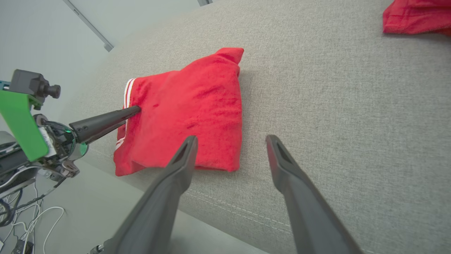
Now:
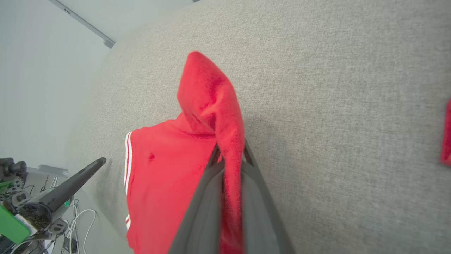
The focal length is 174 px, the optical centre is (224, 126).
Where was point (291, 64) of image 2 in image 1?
[305, 11]
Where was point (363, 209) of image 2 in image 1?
[359, 62]
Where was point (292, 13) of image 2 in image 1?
out of view
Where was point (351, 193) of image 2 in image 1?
[351, 56]
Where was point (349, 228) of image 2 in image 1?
[353, 74]
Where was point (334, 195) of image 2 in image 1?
[340, 60]
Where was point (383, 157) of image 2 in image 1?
[366, 35]
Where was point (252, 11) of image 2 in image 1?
out of view
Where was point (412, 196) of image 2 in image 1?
[385, 48]
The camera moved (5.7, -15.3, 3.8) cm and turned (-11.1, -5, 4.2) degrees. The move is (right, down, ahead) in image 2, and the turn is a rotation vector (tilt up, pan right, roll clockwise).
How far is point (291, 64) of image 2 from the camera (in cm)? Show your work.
Same point in image 1: (305, 11)
Lens distortion: small
With the camera's turn undone = (305, 11) rotated by (11.1, 5, -4.2) degrees = (329, -62)
Shift in y = -62 - 64 = -126 px
Pixels from centre = -62 - 126 = -188 px
Depth = (focal length · move down - pixels from centre · move ahead) / shift = (174 · (-15.3) - (-188) · 3.8) / (-126) = (-2662.2 - (-714.4)) / (-126) = -1947.8 / (-126) = 15.5 cm
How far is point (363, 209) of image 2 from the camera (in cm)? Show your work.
Same point in image 1: (359, 62)
Lens distortion: small
With the camera's turn undone = (359, 62) rotated by (11.1, 5, -4.2) degrees = (395, 0)
Shift in y = 0 - 209 = -209 px
Pixels from centre = 0 - 126 = -126 px
Depth = (focal length · move down - pixels from centre · move ahead) / shift = (174 · (-15.3) - (-126) · 3.8) / (-209) = (-2662.2 - (-478.8)) / (-209) = -2183.4 / (-209) = 10.4 cm
